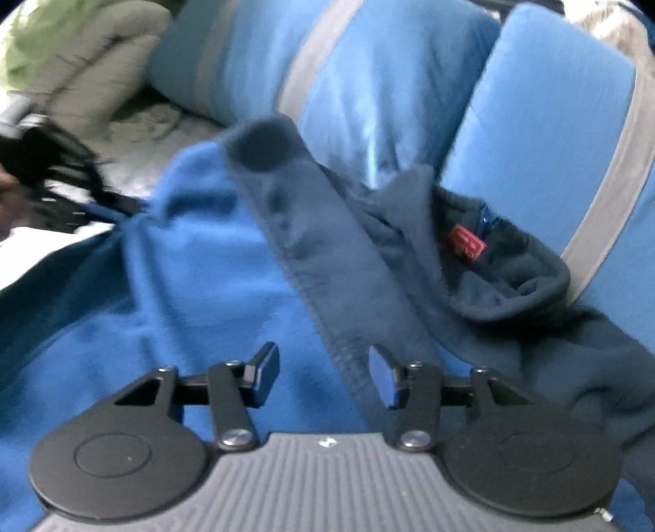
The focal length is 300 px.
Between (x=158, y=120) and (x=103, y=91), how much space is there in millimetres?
138

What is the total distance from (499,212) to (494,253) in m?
0.046

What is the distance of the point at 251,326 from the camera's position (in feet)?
0.620

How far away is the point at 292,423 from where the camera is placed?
6.16 inches

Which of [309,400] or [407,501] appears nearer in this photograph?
[407,501]

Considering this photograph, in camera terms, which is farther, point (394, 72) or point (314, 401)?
point (394, 72)

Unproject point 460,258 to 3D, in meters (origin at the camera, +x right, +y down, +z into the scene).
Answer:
(0.121, -0.019, 0.255)

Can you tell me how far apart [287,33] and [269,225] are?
298mm

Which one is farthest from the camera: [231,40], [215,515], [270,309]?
[231,40]

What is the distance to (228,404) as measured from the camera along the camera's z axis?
0.070 metres

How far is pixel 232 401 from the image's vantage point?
2.83 inches

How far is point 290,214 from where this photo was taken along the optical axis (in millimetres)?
241

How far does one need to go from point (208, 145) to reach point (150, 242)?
97 mm

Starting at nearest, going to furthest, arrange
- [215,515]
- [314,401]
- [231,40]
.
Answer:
[215,515]
[314,401]
[231,40]

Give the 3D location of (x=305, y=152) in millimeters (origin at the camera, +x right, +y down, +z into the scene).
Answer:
(-21, -126, 285)

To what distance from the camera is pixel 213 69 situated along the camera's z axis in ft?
1.230

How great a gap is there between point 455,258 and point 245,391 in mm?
225

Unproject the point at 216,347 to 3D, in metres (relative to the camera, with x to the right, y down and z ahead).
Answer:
(-0.068, 0.042, 0.176)

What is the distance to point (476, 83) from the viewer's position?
9.92 inches

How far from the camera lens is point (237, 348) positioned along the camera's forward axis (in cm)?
17.9

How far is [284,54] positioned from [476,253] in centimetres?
33.9

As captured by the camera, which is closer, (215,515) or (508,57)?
(215,515)

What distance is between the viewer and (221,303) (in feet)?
0.634
